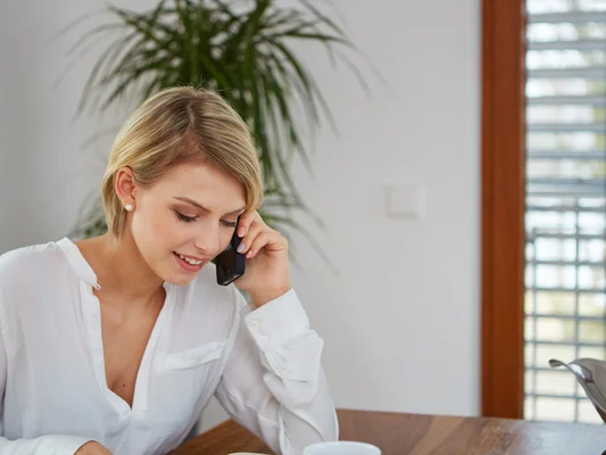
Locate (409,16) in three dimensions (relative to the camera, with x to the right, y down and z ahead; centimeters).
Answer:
(34, -68, 292)

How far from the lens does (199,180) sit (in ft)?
4.81

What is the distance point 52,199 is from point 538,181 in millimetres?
1621

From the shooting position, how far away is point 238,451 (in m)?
1.49

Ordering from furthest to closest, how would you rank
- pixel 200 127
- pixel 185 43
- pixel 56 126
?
pixel 56 126 > pixel 185 43 > pixel 200 127

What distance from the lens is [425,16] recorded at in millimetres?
2904

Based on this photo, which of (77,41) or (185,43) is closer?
(185,43)

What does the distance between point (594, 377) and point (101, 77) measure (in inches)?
86.5

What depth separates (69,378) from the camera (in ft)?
4.91

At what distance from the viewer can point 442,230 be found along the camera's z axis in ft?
9.62

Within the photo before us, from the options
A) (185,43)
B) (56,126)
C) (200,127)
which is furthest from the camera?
(56,126)

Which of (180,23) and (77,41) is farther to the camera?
(77,41)

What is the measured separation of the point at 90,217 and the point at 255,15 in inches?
30.7

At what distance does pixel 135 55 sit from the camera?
2718mm

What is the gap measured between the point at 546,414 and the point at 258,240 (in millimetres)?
1673

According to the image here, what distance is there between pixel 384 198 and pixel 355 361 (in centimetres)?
55

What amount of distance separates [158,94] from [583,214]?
1738 millimetres

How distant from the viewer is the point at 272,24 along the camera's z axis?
8.78 feet

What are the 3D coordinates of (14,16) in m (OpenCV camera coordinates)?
(-0.93, -0.68, 2.92)

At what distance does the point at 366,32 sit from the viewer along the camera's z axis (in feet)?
9.70

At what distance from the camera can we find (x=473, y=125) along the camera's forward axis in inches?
114

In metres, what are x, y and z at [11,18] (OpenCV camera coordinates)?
(-0.94, -0.67, 2.91)

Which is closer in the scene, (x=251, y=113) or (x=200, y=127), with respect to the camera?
(x=200, y=127)
